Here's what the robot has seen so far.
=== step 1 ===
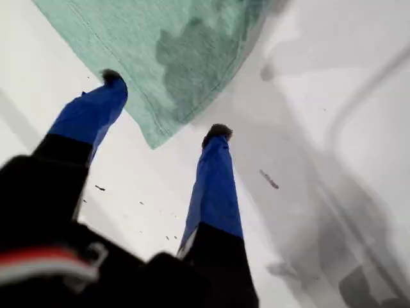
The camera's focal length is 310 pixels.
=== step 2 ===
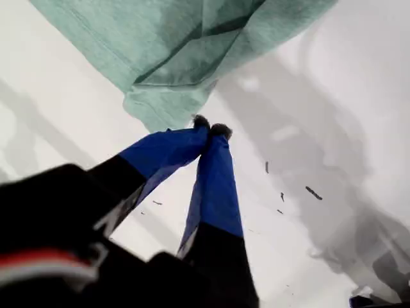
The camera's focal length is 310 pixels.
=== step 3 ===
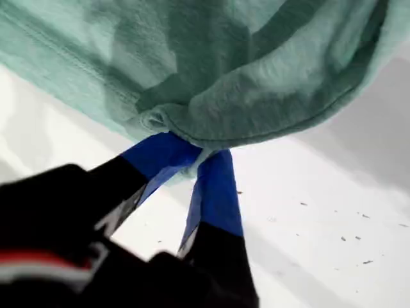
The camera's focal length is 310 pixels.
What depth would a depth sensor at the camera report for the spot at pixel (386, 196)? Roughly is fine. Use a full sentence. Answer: From the viewpoint of this photo, the spot at pixel (386, 196) is 169 mm away.
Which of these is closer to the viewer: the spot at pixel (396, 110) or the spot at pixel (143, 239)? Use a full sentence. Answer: The nearer to the camera, of the spot at pixel (396, 110) and the spot at pixel (143, 239), is the spot at pixel (396, 110).
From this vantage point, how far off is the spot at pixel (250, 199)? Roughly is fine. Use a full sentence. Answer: The spot at pixel (250, 199) has a depth from the camera of 210 mm.
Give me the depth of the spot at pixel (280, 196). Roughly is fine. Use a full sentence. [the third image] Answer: Measured from the camera, the spot at pixel (280, 196) is 198 mm away.
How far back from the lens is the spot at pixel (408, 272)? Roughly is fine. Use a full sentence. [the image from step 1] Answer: The spot at pixel (408, 272) appears at a camera distance of 184 mm.
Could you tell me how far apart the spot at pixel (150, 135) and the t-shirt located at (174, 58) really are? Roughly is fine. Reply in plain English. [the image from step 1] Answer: Straight-line distance, the spot at pixel (150, 135) to the t-shirt located at (174, 58): 59 mm.
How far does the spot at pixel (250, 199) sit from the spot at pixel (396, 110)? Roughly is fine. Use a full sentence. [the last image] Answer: Measured in 3D, the distance from the spot at pixel (396, 110) to the spot at pixel (250, 199) is 102 mm.
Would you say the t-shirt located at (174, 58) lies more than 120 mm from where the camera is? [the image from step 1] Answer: Yes.
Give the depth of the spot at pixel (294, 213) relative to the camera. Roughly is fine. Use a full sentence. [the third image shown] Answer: The distance from the camera to the spot at pixel (294, 213) is 203 mm.
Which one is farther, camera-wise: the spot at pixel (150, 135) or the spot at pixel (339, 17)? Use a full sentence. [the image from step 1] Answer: Checking the spot at pixel (150, 135) against the spot at pixel (339, 17), the farther from the camera turns out to be the spot at pixel (150, 135).
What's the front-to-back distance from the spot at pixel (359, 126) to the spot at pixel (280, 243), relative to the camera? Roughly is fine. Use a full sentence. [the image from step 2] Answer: Seen from the camera, the spot at pixel (280, 243) lies further off than the spot at pixel (359, 126) by about 82 mm.
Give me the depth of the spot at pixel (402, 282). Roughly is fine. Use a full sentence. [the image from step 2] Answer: The depth at the spot at pixel (402, 282) is 258 mm.
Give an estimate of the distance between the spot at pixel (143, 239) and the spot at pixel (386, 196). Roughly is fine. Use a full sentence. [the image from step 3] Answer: The estimated distance from the spot at pixel (386, 196) to the spot at pixel (143, 239) is 209 mm.
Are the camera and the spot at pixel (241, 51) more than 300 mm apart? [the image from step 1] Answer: No.
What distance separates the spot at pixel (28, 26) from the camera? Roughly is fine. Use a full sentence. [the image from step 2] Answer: The range from the camera to the spot at pixel (28, 26) is 259 mm.
